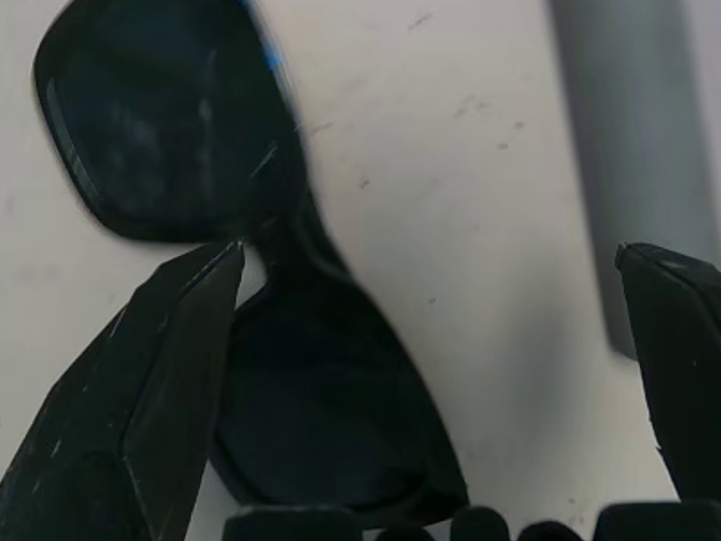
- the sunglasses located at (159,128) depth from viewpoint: 148 millimetres
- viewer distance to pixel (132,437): 78 millimetres
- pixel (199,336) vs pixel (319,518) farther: Pixel (199,336)
